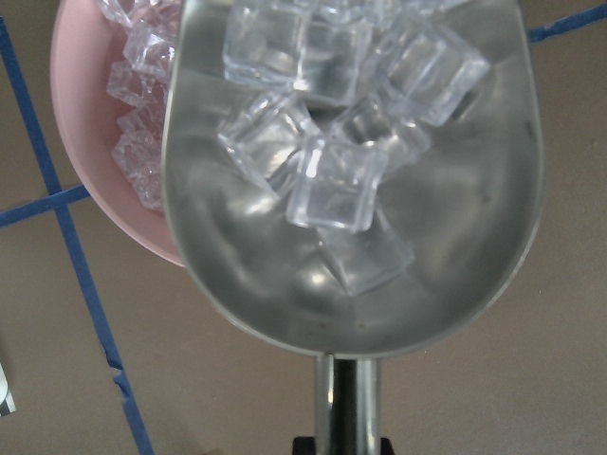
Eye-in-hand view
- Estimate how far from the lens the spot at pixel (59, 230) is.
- 30.9 centimetres.
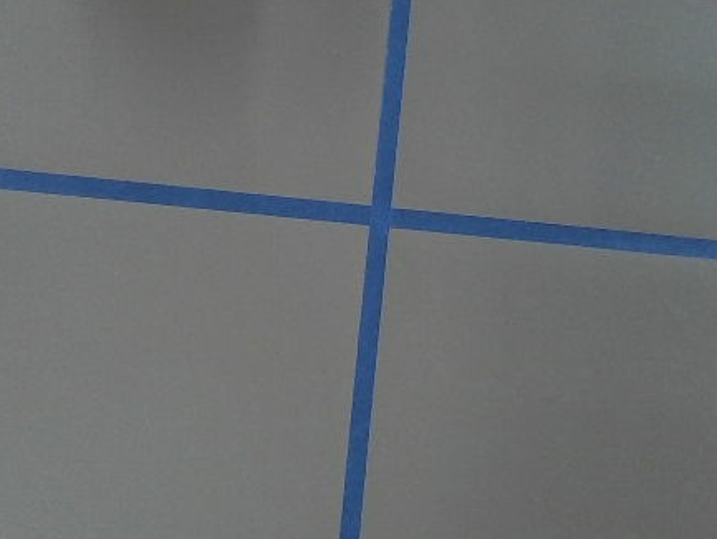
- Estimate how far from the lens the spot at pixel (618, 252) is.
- 39.1 centimetres.
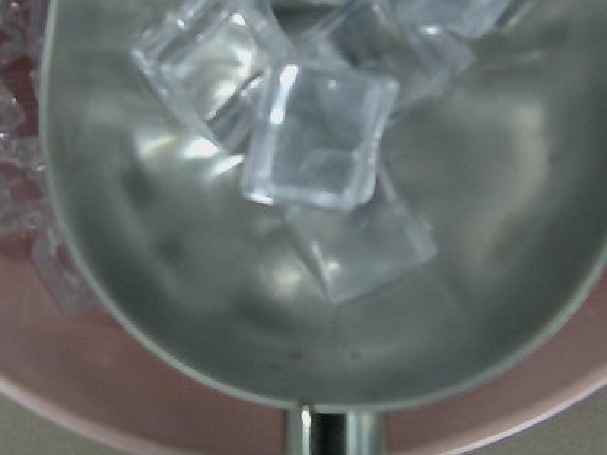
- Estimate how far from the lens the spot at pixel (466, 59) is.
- 12.8 centimetres.
